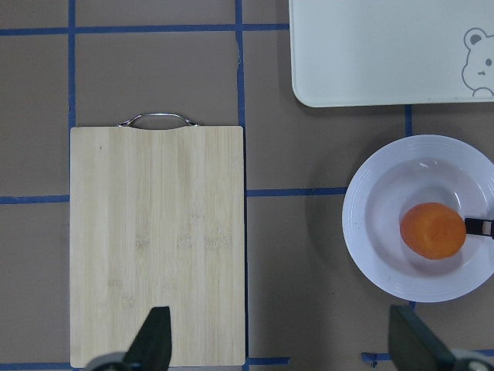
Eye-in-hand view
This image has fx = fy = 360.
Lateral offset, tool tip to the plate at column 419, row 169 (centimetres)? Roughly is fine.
22 centimetres to the right.
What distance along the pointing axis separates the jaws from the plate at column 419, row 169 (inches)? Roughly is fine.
14 inches.
